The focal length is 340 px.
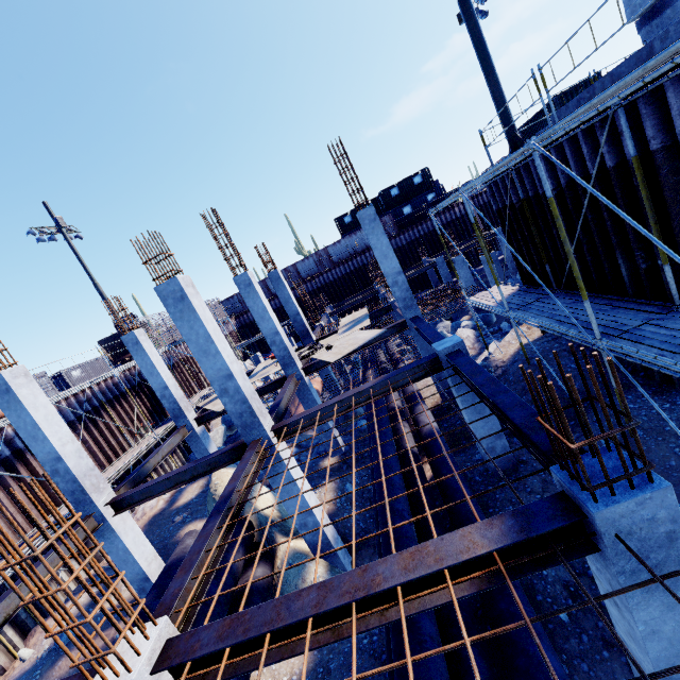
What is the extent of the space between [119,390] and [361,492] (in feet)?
48.5

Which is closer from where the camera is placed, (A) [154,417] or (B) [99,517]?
(B) [99,517]

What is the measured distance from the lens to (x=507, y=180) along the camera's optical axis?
10.4 m

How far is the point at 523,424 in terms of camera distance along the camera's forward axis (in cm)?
421

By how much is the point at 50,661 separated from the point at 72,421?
9117mm

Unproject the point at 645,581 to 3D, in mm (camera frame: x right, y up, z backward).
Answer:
(2114, -1673, -2354)

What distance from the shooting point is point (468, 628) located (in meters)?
4.98

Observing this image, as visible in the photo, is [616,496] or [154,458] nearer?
[616,496]

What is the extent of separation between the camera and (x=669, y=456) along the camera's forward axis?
630 cm

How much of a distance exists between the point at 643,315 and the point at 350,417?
12070mm

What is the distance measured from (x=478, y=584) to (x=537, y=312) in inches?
323

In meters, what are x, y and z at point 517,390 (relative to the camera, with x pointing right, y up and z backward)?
(5.61, -1.59, -10.72)

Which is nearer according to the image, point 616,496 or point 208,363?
point 616,496

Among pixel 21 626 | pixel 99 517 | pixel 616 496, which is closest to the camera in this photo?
pixel 616 496

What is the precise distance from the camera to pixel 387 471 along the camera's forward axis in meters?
8.08

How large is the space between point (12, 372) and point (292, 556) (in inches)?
328

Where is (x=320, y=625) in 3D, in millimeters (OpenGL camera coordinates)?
(-194, -2812, -3352)

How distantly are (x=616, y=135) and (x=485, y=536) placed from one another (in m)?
7.54

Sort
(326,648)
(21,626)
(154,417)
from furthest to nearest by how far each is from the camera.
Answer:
(154,417) > (21,626) > (326,648)

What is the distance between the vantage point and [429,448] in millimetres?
9297

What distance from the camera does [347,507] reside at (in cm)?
1161

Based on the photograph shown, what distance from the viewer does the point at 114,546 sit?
9.02 m

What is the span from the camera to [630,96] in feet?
18.9
